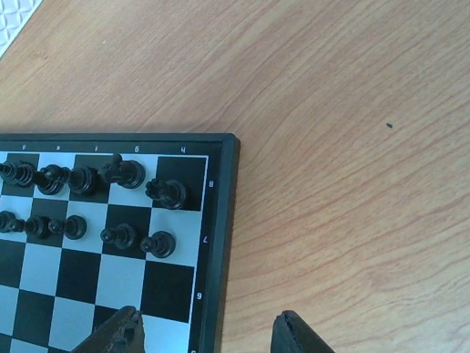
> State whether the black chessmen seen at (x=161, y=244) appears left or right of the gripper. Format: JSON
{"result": "left"}
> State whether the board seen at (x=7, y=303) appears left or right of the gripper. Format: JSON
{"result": "left"}
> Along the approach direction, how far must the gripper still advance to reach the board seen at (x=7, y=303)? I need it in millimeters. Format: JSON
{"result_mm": 112}
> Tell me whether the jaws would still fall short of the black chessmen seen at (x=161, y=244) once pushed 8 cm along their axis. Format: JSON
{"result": true}
